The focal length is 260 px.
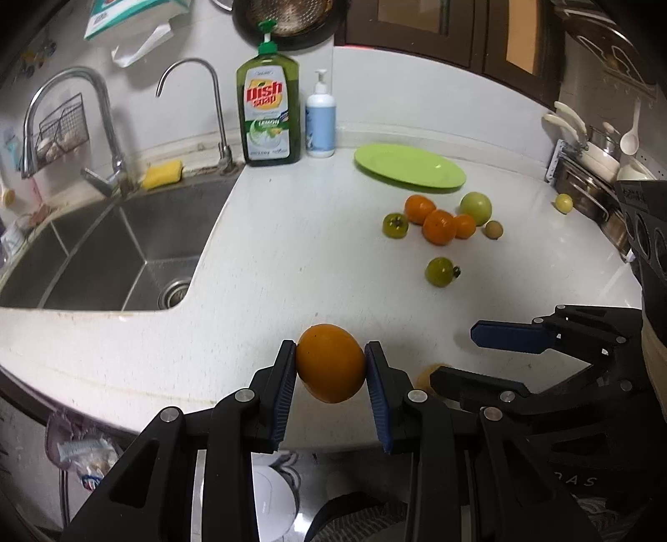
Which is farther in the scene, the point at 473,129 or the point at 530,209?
the point at 473,129

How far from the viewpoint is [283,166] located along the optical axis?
1.467 feet

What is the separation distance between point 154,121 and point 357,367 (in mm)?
686

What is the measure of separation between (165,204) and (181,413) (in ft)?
1.818

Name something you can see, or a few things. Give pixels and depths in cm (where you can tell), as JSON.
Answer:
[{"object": "small yellow fruit", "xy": [564, 203]}, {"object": "empty green plate", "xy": [409, 172], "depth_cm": 43.6}, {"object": "rack", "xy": [554, 161]}, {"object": "white pump bottle", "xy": [320, 121], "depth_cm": 41.9}, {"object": "small brown fruit", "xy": [493, 229], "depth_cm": 29.6}, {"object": "steel sink", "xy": [104, 254]}]

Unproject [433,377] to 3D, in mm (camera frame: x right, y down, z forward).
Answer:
(55, 51, 124)

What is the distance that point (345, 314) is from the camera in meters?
0.218

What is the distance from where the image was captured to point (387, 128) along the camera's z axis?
51.5 cm

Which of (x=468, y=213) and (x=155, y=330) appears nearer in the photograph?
(x=155, y=330)

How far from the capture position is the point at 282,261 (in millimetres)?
262

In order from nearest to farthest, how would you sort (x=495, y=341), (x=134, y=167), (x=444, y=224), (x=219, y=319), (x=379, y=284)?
(x=495, y=341) → (x=219, y=319) → (x=379, y=284) → (x=444, y=224) → (x=134, y=167)

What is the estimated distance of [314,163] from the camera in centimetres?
45.7

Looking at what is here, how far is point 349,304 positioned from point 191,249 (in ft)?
1.639

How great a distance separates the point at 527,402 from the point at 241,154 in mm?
590

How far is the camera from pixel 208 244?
28.2 cm

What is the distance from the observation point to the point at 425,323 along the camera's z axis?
212mm

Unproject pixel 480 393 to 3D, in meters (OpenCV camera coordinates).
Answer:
(0.070, 0.051, 0.097)

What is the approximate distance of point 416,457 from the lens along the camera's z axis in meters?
0.057
